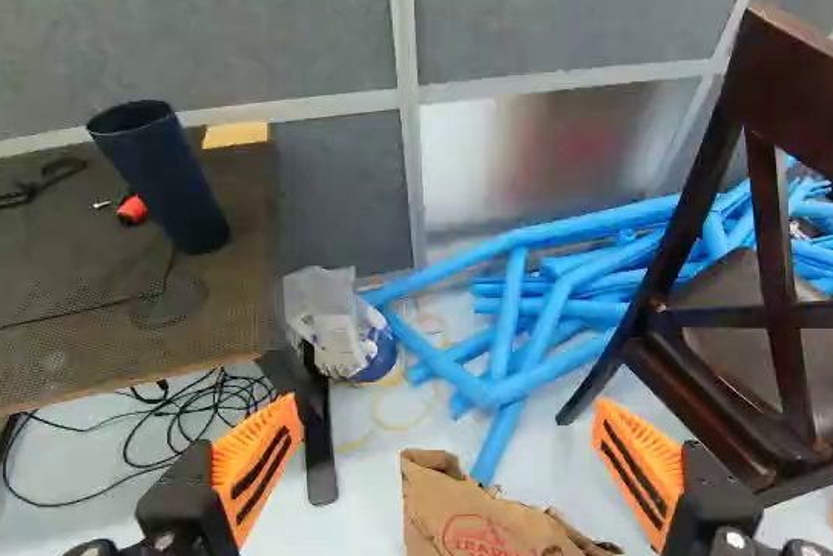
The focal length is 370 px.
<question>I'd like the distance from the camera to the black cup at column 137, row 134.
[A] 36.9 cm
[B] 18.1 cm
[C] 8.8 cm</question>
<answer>A</answer>
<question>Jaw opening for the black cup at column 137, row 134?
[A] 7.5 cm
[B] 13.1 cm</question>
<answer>A</answer>
